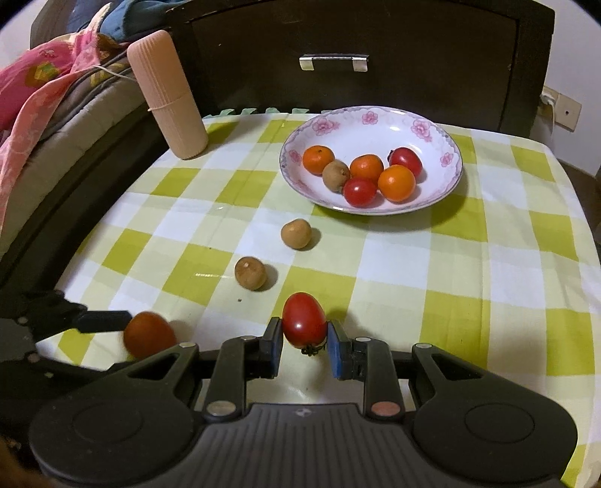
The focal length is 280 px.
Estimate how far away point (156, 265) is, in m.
0.255
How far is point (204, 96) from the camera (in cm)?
41.2
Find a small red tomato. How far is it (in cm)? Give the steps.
Pixel: (303, 317)
Edge pixels: (299, 292), (307, 345)
Apparent size = sqrt((307 - 299)^2 + (345 - 292)^2) = 54 px
Physical size ≈ 2.9 cm
Depth = focal length * physical size / apparent size = 280 * 2.9 / 54 = 15.0 cm
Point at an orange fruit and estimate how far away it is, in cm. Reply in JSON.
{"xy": [397, 180], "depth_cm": 22.4}
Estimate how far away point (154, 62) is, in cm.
22.4
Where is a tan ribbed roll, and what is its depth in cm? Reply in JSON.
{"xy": [153, 58], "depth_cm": 22.0}
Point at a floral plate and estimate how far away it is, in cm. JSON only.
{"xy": [353, 131], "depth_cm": 30.6}
